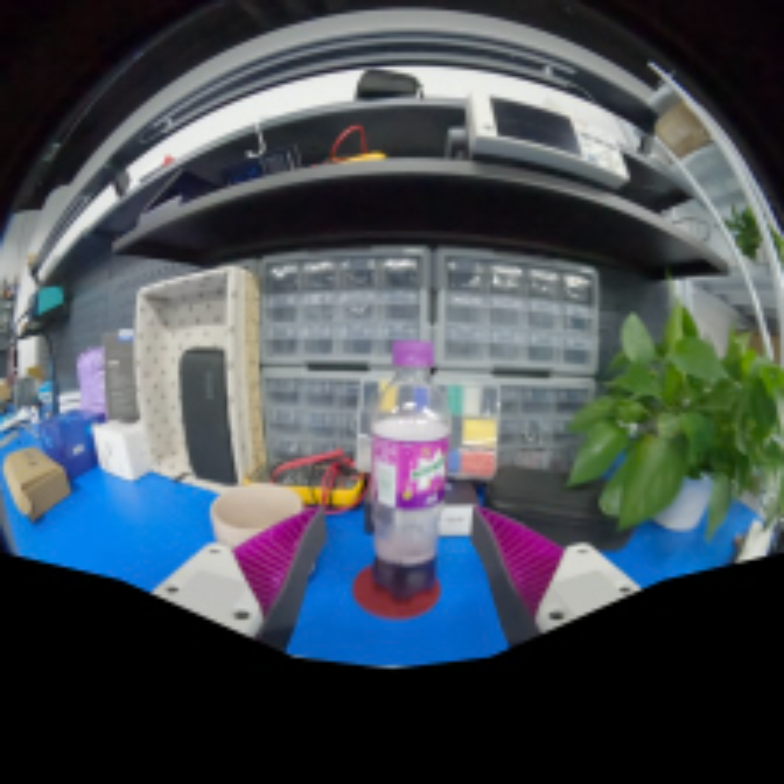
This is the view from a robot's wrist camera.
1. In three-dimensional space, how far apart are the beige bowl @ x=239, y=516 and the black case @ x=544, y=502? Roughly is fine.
Approximately 34 cm
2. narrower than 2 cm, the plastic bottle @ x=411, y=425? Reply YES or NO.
NO
